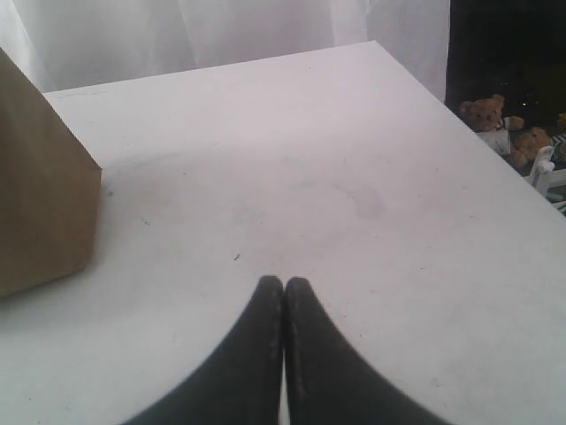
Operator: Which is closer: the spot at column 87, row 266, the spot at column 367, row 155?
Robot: the spot at column 87, row 266
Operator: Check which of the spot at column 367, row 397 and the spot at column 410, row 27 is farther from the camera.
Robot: the spot at column 410, row 27
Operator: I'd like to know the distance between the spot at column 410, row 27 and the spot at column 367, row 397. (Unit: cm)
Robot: 86.6 centimeters
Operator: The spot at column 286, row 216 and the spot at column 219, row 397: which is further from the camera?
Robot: the spot at column 286, row 216
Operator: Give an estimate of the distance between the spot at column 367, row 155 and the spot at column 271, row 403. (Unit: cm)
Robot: 40.9 centimeters
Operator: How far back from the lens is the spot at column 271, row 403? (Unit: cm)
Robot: 6.5 centimeters
